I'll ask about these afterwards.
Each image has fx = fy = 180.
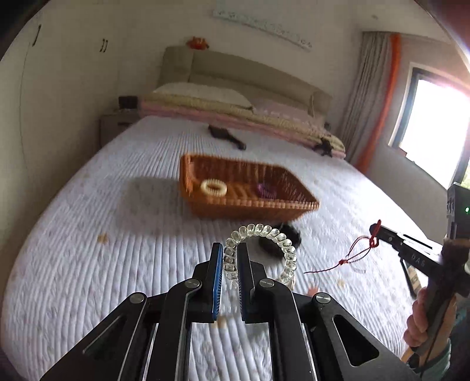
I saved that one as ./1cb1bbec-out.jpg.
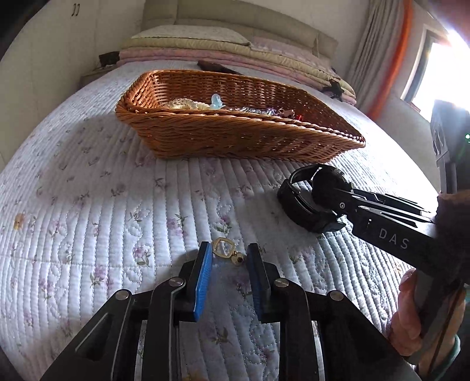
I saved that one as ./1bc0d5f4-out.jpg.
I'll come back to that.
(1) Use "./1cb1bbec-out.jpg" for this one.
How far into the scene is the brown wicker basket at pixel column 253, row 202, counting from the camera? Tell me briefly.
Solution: 29.9 centimeters.
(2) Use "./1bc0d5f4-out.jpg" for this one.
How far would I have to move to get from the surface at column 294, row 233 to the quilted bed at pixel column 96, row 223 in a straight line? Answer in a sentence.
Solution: They're about 15.9 centimeters apart.
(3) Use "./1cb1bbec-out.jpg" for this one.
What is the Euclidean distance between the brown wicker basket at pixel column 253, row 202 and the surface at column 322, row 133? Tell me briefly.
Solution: Straight line: 138.4 centimeters.
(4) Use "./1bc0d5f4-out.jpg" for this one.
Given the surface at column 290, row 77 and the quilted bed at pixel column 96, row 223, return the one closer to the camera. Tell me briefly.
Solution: The quilted bed at pixel column 96, row 223.
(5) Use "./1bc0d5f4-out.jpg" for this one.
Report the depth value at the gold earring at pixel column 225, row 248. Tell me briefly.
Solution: Estimated at 12.3 centimeters.
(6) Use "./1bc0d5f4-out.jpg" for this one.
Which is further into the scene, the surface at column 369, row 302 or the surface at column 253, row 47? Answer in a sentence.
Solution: The more distant is the surface at column 253, row 47.
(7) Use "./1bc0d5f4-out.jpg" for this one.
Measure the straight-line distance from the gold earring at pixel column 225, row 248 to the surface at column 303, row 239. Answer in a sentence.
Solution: It's about 6.6 centimeters.
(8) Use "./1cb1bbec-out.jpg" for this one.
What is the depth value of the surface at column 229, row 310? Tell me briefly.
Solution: 19.7 centimeters, roughly.
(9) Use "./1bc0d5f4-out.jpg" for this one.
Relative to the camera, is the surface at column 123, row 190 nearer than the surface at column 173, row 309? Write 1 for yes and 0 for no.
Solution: 0
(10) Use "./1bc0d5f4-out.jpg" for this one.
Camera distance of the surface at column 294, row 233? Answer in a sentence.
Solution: It's 14.4 centimeters away.
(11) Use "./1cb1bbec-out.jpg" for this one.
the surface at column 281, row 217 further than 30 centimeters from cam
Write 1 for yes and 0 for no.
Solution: 1
